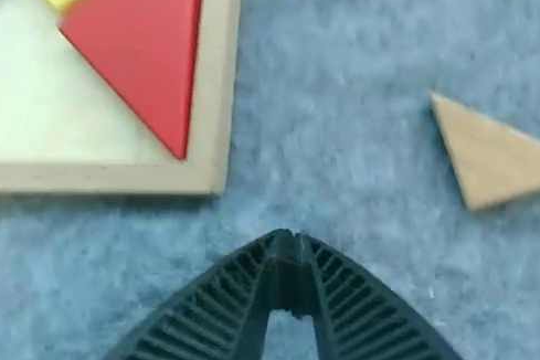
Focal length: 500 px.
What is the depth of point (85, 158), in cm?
15.8
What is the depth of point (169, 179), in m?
0.146
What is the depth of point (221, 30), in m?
0.155
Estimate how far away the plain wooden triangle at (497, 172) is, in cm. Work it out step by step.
Actual size ≈ 2.2 cm
Edge pixels: (481, 209), (517, 130)
Size in the image = sqrt((517 - 481)^2 + (209 - 130)^2) = 87 px
Distance from the camera = focal length * actual size / size in the image = 500 * 2.2 / 87 = 12.6 cm
